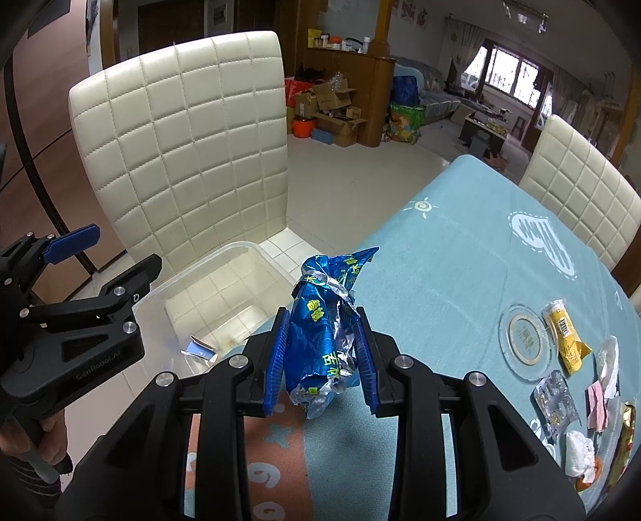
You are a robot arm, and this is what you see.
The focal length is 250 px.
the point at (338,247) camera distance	125.5 centimeters
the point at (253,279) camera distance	48.5 centimeters
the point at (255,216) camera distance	55.8 centimeters
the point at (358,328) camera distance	9.3 centimeters
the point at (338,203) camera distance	148.0 centimeters
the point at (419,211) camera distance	27.3 centimeters
